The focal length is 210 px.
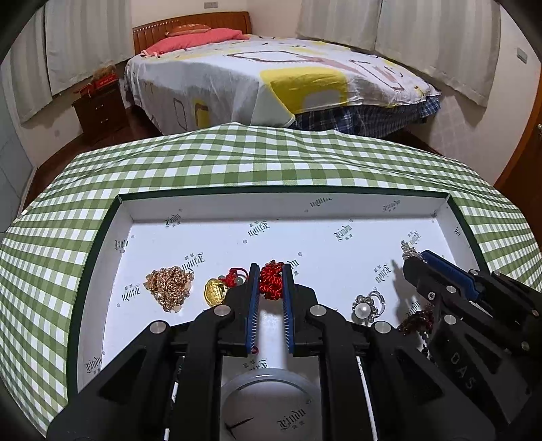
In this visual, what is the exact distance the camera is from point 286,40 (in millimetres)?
1150

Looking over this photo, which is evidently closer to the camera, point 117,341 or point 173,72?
point 117,341

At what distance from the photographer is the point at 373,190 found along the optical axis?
16.0 cm

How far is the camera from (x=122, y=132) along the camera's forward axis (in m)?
1.371

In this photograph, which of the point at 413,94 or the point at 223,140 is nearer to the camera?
the point at 223,140

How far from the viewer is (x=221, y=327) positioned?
69 millimetres

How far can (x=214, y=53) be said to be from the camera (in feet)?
1.578

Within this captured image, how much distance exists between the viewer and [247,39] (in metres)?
1.319

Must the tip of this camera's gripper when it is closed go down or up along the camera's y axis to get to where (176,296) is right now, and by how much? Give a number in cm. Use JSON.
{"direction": "down", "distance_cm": 2.1}

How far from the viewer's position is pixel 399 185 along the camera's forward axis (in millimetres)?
199

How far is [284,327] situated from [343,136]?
1.018ft

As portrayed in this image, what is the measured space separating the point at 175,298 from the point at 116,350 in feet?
0.228

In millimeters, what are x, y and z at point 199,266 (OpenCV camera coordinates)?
(-54, 36, 148)

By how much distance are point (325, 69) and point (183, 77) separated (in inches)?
15.08

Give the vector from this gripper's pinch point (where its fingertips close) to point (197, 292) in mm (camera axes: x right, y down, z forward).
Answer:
(-52, 18, 5)

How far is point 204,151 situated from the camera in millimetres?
245

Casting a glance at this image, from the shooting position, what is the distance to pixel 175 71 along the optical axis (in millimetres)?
478

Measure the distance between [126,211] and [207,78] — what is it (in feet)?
1.207

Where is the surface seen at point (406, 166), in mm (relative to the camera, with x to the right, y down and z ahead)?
(220, -85, 281)

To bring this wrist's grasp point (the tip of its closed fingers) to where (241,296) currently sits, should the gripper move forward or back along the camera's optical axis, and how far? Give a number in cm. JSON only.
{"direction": "back", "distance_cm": 4.3}

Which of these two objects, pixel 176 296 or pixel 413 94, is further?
pixel 413 94

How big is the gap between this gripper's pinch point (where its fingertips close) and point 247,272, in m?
0.022

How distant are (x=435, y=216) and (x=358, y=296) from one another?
5.70 inches

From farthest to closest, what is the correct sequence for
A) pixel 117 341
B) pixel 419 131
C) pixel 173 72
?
pixel 419 131 → pixel 173 72 → pixel 117 341

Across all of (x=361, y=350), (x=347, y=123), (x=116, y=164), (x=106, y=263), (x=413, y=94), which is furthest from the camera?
(x=413, y=94)

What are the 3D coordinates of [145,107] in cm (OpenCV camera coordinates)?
(-81.5, -72.1, 103.0)

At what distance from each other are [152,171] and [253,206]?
0.472 ft
